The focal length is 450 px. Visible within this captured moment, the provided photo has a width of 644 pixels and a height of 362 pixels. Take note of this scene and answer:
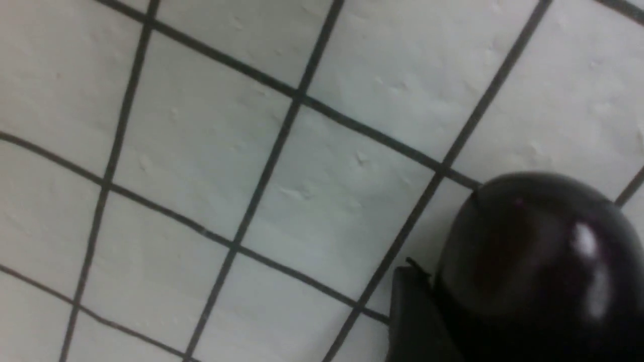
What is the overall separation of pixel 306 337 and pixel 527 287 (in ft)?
0.233

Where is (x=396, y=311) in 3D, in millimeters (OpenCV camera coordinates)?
(15, 25, 92)

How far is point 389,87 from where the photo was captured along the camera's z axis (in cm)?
10.3

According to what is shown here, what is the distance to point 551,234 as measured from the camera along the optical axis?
84 millimetres

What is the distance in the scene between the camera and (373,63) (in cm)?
10.1

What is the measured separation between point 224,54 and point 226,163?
0.090ft

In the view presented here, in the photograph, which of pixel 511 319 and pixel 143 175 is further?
pixel 143 175

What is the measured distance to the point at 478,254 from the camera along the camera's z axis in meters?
0.091

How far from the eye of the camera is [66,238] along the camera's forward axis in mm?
136

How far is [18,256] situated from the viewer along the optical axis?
142mm

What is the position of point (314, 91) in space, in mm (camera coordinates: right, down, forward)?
(-2, -22, 106)

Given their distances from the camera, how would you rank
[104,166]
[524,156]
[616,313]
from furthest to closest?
[104,166] > [524,156] > [616,313]

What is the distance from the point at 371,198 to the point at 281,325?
0.049 m

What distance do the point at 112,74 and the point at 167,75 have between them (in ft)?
0.048

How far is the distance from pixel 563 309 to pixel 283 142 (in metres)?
0.070

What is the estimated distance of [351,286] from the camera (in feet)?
0.410

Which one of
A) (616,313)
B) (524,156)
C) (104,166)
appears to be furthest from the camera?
(104,166)

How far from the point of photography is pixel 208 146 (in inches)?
4.58

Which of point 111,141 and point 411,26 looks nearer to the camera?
point 411,26

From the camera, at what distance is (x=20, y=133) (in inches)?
4.88

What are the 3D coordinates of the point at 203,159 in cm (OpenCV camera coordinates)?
(-3.1, -0.7, 11.8)

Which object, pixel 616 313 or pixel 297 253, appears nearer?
pixel 616 313

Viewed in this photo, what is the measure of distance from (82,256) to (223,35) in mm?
81
